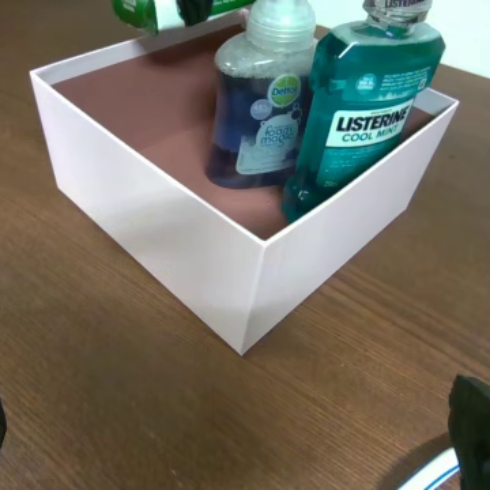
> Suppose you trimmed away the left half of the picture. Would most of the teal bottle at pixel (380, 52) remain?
yes
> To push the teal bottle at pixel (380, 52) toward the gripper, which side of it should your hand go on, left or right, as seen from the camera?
right
